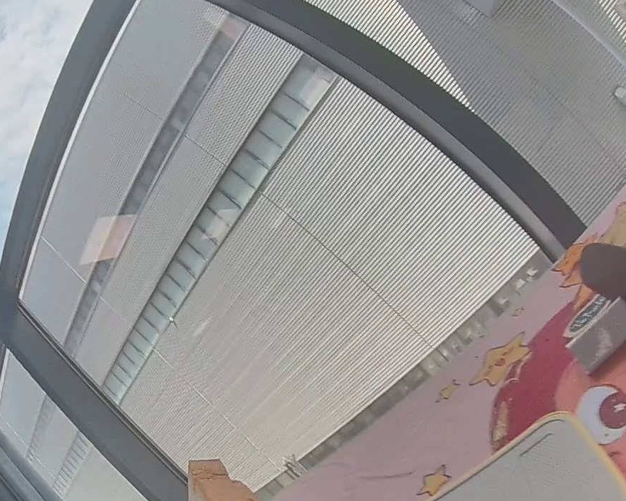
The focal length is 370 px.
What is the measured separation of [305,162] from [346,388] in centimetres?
57.9

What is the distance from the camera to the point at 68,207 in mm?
1078

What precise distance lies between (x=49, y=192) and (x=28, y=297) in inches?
17.91

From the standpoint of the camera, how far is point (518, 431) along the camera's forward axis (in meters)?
0.261

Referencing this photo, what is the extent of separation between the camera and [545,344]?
13.20 inches

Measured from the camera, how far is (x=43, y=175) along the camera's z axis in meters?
1.026

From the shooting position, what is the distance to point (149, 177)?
100.3 cm

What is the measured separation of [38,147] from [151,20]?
521mm

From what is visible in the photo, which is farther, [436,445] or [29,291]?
[29,291]

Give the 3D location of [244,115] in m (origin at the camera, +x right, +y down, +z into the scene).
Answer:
(-0.157, -0.341, 0.930)

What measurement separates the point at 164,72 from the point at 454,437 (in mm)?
1052

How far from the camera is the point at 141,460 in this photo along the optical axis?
42.32 inches

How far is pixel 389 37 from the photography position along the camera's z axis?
822 mm

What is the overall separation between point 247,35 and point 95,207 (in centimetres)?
66.8

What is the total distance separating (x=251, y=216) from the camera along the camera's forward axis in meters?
0.961

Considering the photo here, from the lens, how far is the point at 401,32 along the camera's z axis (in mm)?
813

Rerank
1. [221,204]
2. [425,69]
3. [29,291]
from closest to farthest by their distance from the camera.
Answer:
1. [425,69]
2. [221,204]
3. [29,291]

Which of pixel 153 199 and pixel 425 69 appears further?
pixel 153 199

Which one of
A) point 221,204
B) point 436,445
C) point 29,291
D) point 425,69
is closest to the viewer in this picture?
point 436,445

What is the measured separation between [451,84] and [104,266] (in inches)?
42.24

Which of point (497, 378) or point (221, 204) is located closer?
point (497, 378)

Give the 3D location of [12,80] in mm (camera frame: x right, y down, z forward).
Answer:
(-1023, -704, 1080)

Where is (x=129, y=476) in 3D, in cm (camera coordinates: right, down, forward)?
(-61.7, 76.4, 101.0)
